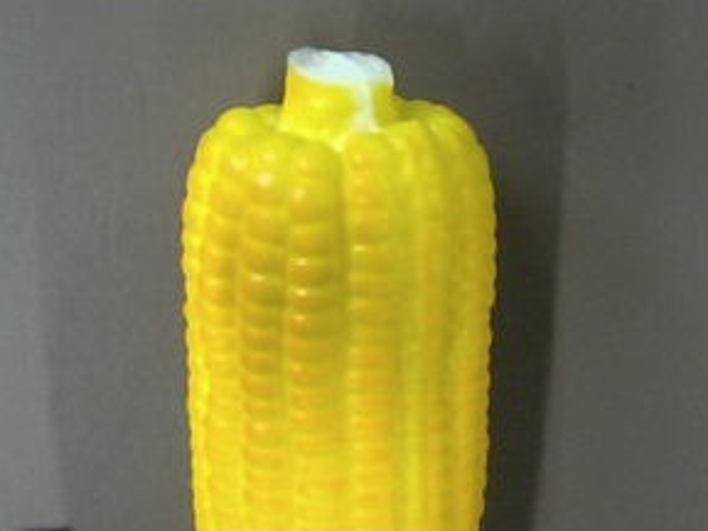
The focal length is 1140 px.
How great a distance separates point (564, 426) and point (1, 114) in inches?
4.86

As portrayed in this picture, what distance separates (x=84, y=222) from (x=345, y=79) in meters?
0.06

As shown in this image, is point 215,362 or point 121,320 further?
point 121,320

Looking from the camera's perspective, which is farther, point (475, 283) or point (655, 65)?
point (655, 65)

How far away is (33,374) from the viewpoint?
21.9cm

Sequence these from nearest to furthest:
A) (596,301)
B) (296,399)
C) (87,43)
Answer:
(296,399)
(87,43)
(596,301)

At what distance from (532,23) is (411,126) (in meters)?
0.04

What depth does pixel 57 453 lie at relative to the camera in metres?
0.23

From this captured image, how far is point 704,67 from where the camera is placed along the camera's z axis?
20.9 cm

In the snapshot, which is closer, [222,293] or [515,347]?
[222,293]

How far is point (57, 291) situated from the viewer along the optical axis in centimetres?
21.3

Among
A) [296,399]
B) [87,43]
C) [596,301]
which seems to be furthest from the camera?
[596,301]

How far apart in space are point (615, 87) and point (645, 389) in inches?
2.43

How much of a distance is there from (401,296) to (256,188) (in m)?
0.03

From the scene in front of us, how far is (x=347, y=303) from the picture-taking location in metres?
0.17

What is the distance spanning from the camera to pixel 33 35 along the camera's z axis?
0.20 meters

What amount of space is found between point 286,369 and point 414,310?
2.1 centimetres

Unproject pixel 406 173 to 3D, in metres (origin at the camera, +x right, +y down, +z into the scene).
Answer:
(0.008, -0.014, 0.170)

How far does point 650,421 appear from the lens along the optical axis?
233 millimetres

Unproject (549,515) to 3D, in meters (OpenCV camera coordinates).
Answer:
(0.039, 0.050, 0.239)

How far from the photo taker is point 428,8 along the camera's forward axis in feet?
0.66

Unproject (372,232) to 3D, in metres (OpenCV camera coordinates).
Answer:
(0.003, -0.005, 0.169)

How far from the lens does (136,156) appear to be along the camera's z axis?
0.674 ft
